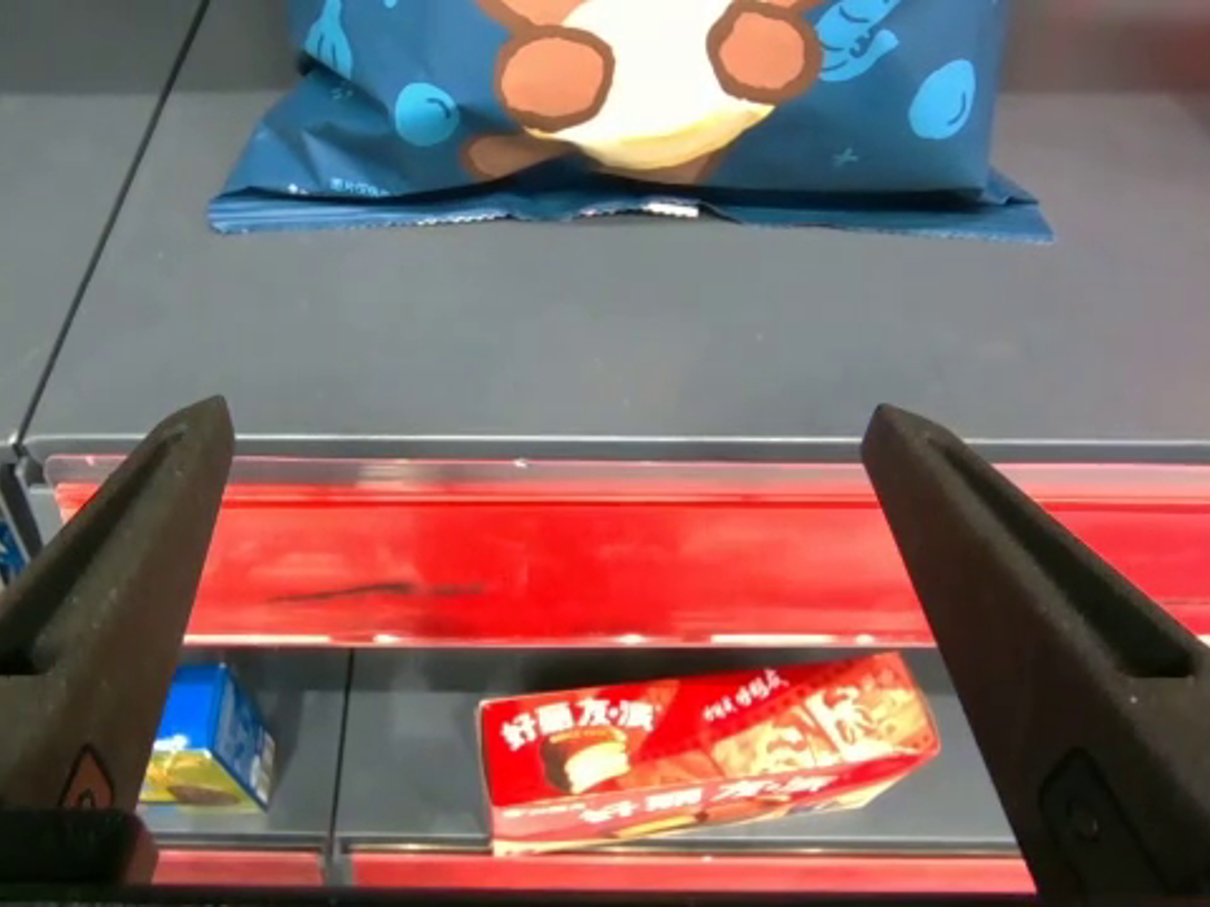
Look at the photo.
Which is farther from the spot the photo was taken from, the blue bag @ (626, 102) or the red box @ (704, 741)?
The red box
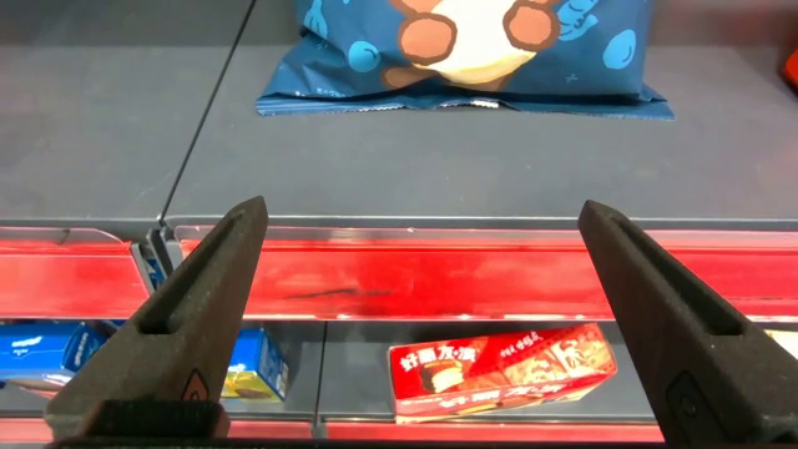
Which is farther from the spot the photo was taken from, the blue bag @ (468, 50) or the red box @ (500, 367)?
The red box
